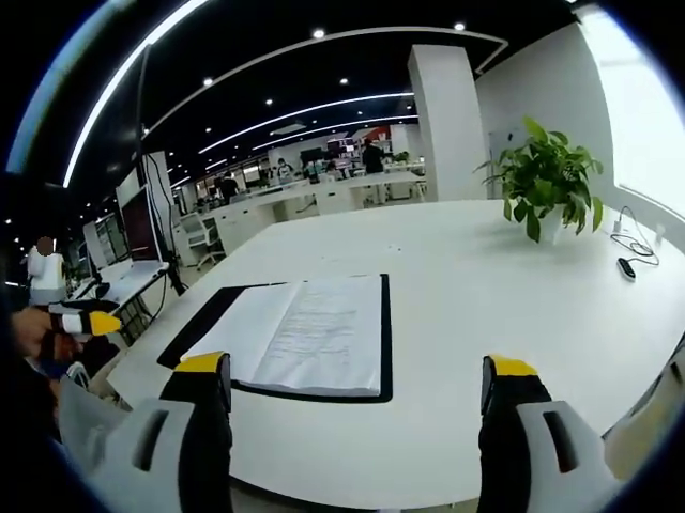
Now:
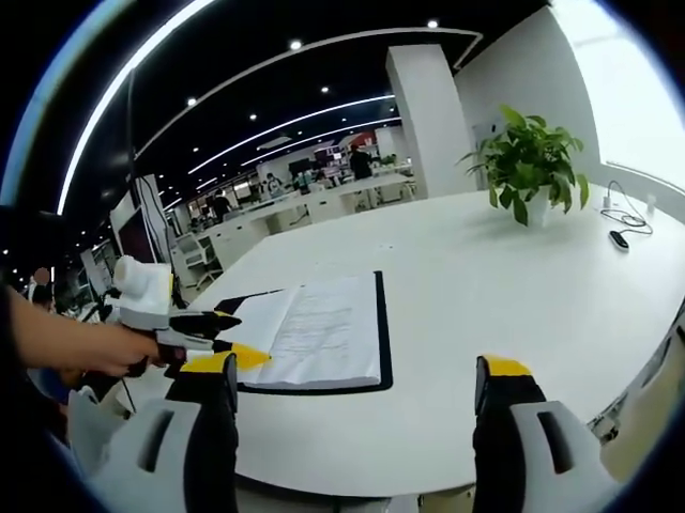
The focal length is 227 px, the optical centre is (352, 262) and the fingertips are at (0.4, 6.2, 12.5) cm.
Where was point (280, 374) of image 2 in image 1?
[278, 376]
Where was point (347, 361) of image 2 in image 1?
[348, 369]
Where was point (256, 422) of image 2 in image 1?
[250, 423]
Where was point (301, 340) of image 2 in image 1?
[301, 341]
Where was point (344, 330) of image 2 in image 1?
[346, 335]
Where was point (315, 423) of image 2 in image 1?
[313, 429]
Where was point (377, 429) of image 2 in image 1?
[374, 441]
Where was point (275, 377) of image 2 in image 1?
[272, 379]
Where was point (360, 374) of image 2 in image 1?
[360, 384]
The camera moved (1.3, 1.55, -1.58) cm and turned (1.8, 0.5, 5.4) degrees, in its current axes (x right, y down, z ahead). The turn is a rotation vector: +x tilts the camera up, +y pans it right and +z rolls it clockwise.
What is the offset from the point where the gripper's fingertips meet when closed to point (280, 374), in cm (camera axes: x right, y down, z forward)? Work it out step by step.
In image 1: (278, 376)
Lens distortion: too large to triangulate
Depth ≈ 29.0 cm
Right of the camera ≈ -10.4 cm
Down from the camera ≈ 16.5 cm
From the fingertips = (right, down, depth) − fingertips = (-10.4, 16.5, 29.0) − (0.4, 6.2, 12.5) = (-10.8, 10.3, 16.5) cm
Would closing now pinch that exact spot? no
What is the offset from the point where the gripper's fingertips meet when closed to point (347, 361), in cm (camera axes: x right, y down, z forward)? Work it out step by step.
In image 1: (348, 369)
Lens distortion: too large to triangulate
Depth ≈ 28.9 cm
Right of the camera ≈ -0.6 cm
Down from the camera ≈ 13.7 cm
From the fingertips = (right, down, depth) − fingertips = (-0.6, 13.7, 28.9) − (0.4, 6.2, 12.5) = (-1.0, 7.5, 16.4) cm
Would closing now pinch that exact spot? no
